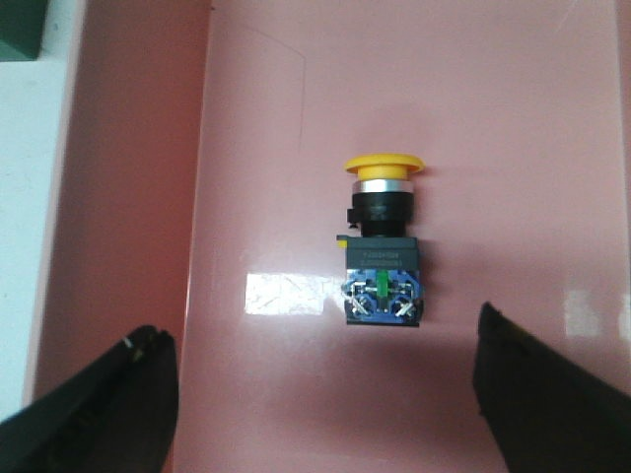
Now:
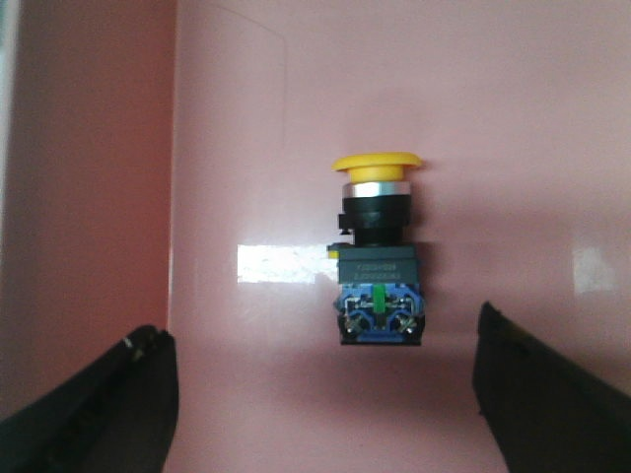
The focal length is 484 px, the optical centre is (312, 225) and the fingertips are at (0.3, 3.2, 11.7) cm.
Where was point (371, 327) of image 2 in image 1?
[374, 310]
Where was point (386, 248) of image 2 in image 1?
[390, 239]
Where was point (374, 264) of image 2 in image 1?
[378, 252]
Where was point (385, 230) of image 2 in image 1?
[389, 222]
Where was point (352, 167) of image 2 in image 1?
[361, 165]
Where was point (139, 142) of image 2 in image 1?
[171, 147]
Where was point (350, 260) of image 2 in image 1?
[357, 248]
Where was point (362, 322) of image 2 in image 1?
[366, 305]
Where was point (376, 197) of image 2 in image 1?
[382, 193]
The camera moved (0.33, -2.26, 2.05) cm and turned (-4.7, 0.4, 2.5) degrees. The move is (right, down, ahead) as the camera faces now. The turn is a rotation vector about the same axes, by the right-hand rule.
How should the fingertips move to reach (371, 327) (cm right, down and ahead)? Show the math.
In image 1: (374, 310)
Lens distortion: small
With the camera's turn undone = (374, 310) rotated by (4.7, -0.4, -2.5) degrees = (373, 267)
Disparity in y = 267 - 327 = -60 px
Pixels from centre = 267 - 225 = 42 px
Depth = (focal length · move down - pixels from centre · move ahead) / disparity = (484 · (-2.26) - 42 · 2.05) / (-60) = (-1093.84 - 86.1) / (-60) = -1179.94 / (-60) = 19.7 cm
Right of the camera = (x - centre x) · depth / focal length = (371 - 312) · 19.7 / 484 = 2.4 cm
Down from the camera = (y - centre y) · depth / focal length = (327 - 225) · 19.7 / 484 = 4.2 cm
From the fingertips = (right, down, depth) - fingertips = (2.4, 4.2, 19.7) - (0.3, 3.2, 11.7) = (2.1, 1.0, 8.0) cm
Is that point where the fingertips would close? no
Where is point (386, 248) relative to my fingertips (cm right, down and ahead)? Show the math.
In image 1: (390, 239)
Lens distortion: small
With the camera's turn undone = (390, 239) rotated by (4.7, -0.4, -2.5) degrees = (386, 196)
Disparity in y = 196 - 248 = -52 px
Pixels from centre = 196 - 225 = -29 px
Depth = (focal length · move down - pixels from centre · move ahead) / disparity = (484 · (-2.26) - (-29) · 2.05) / (-52) = (-1093.84 - (-59.45)) / (-52) = -1034.39 / (-52) = 19.9 cm
Right of the camera = (x - centre x) · depth / focal length = (386 - 312) · 19.9 / 484 = 3.0 cm
Down from the camera = (y - centre y) · depth / focal length = (248 - 225) · 19.9 / 484 = 0.9 cm
From the fingertips = (right, down, depth) - fingertips = (3.0, 0.9, 19.9) - (0.3, 3.2, 11.7) = (2.7, -2.3, 8.2) cm
Is that point where the fingertips would close? no
